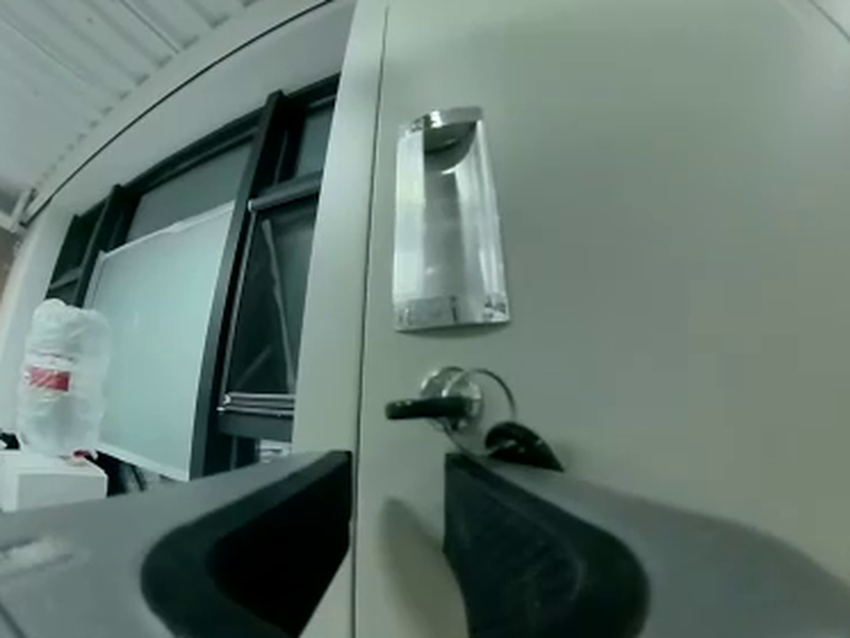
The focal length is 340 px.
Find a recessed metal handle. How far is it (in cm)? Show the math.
Location: (443, 224)
Edge pixels: (394, 224), (496, 215)
Apparent size = √((496 - 394)² + (224 - 215)²) = 102 px
Actual size ≈ 4.2 cm
Depth = focal length · actual size / apparent size = 340 · 4.2 / 102 = 14.0 cm
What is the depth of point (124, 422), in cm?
135.8
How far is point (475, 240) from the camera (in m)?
0.13
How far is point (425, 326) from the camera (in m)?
0.12
